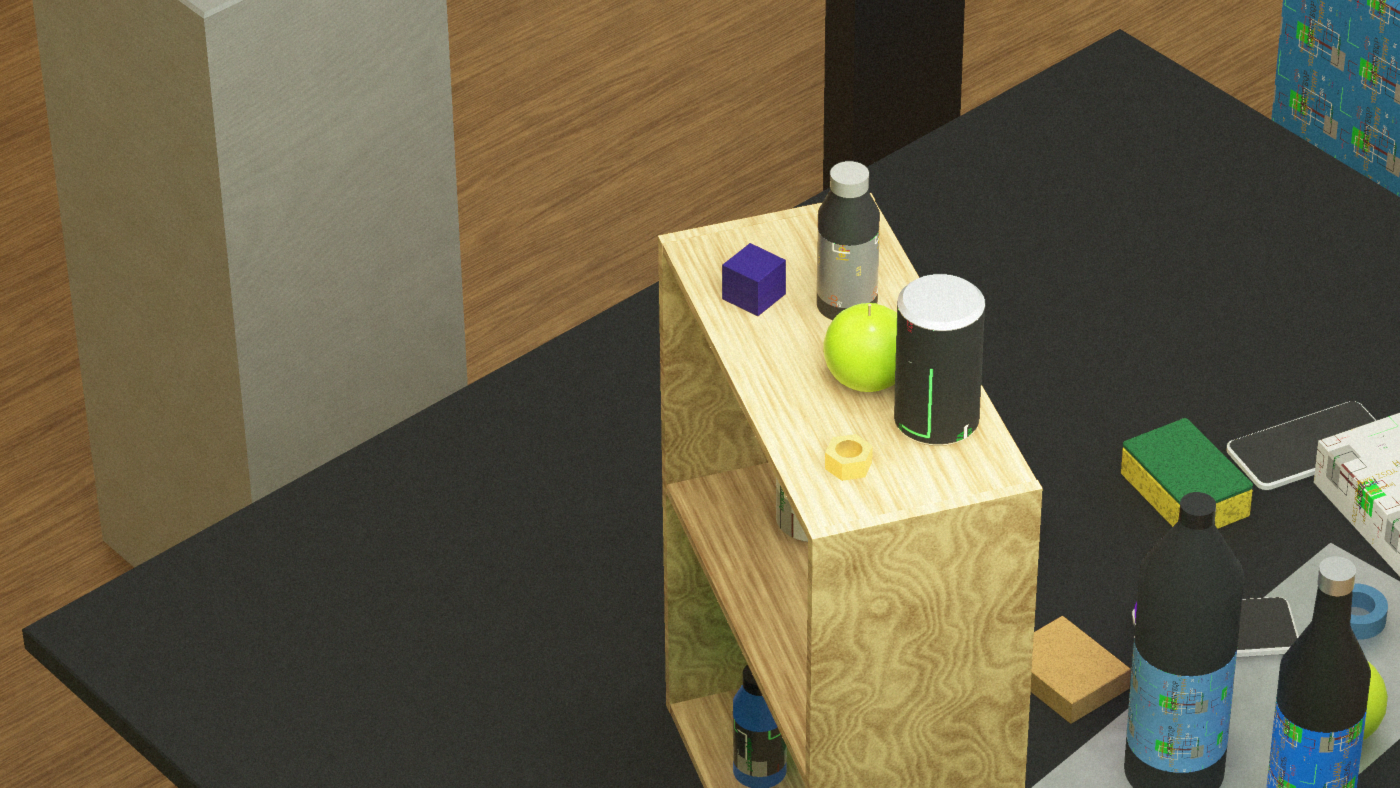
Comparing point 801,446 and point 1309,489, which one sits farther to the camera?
point 1309,489

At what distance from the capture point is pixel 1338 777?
361.1 centimetres

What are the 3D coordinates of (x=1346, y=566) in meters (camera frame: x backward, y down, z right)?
(-3.507, 0.142, 0.531)

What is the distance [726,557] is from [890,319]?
1.168 ft

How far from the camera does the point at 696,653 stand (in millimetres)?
3777

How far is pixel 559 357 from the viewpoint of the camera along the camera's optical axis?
4.197 meters

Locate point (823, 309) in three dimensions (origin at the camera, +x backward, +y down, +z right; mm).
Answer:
(-3395, -67, 98)

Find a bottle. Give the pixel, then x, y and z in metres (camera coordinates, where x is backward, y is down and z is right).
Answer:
(1184, 654), at (-3.603, 0.220, 0.409)

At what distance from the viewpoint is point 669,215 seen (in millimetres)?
5640

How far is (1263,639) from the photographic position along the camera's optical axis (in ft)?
12.686

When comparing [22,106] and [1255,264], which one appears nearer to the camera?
[1255,264]

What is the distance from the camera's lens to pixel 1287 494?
4.033 meters

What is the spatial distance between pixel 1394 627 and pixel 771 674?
71.7cm

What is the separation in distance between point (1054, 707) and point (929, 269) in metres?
0.642

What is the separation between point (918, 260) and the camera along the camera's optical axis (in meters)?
4.310

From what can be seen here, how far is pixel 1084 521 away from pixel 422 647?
635 millimetres

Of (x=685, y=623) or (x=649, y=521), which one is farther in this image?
(x=649, y=521)

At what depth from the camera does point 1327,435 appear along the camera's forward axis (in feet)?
13.403
